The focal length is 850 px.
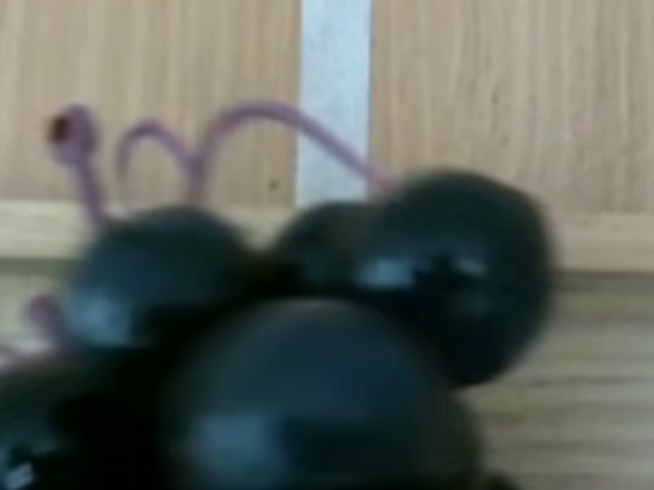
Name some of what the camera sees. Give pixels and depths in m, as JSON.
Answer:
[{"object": "dark grapes", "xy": [308, 436], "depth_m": 0.077}]

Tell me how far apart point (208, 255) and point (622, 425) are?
67mm

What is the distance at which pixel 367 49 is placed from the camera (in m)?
0.149

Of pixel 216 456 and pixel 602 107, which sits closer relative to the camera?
pixel 216 456

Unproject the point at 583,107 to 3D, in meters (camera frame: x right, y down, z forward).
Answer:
(0.043, -0.023, 0.140)

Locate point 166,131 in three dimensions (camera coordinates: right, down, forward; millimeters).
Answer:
(-27, -19, 153)

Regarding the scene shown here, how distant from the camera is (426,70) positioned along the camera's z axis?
0.147 m

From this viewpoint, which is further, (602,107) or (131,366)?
(602,107)

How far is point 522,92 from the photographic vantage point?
14.3cm

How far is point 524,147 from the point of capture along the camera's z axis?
0.461 feet

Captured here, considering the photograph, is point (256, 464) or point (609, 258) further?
point (609, 258)

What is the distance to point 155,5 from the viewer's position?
0.519ft

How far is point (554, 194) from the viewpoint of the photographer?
5.43 inches

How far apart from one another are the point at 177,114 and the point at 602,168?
0.073m

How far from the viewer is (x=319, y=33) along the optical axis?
0.151 meters

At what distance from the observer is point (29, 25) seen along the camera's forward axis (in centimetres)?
16.2

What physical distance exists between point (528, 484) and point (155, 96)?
9.1cm

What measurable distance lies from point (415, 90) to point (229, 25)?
34 mm
